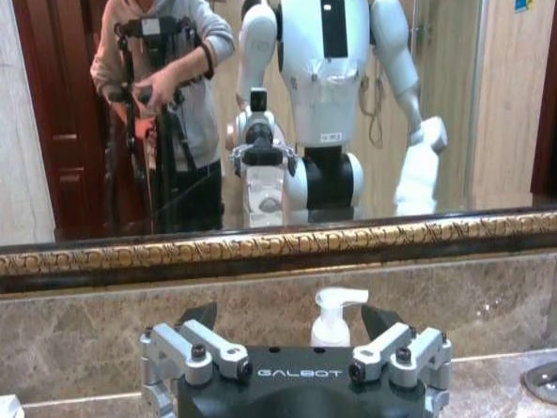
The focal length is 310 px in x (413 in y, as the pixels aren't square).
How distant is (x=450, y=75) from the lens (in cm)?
201.7

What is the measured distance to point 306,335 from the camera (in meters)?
0.307

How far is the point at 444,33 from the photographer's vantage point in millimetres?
2054

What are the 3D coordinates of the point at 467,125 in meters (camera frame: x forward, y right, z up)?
(1.879, 1.144, 0.381)

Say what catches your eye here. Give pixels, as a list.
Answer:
- wide bronze-framed mirror [252,248]

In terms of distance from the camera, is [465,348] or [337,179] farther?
[337,179]

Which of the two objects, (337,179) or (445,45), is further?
(445,45)

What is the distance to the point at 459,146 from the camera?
1.947 meters

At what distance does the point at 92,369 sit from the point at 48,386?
0.047 meters

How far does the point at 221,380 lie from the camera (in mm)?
111

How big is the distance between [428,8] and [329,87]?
2104mm

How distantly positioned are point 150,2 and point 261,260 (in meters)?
0.848

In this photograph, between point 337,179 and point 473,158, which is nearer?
point 337,179

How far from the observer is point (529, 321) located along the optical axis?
0.307 meters

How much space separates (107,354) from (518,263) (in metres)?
0.402

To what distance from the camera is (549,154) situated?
1395mm

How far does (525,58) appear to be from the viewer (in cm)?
149.2

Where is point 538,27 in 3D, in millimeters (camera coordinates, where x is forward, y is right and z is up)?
(1426, 1189, 621)
